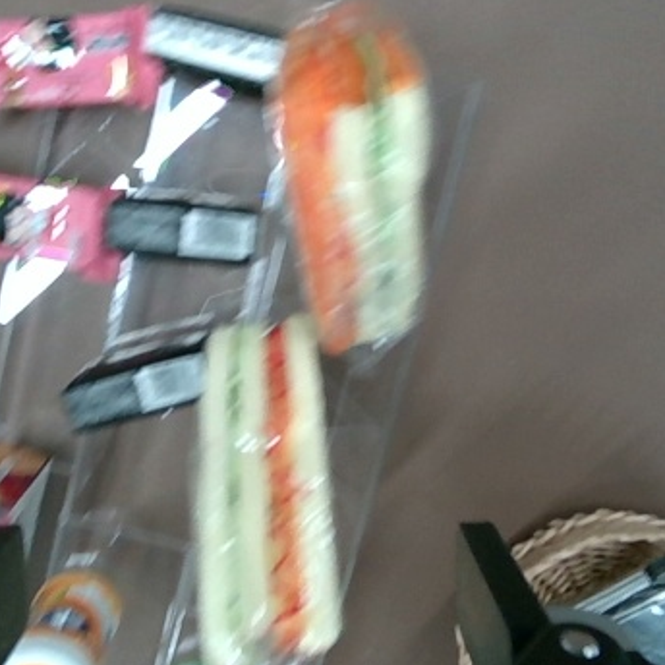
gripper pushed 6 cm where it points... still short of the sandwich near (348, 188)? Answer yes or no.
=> Yes.
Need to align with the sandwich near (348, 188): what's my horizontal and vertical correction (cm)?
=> Right 2.9 cm / up 6.9 cm.
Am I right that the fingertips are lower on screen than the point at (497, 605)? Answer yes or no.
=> No.
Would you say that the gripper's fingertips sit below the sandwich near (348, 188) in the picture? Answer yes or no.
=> Yes.
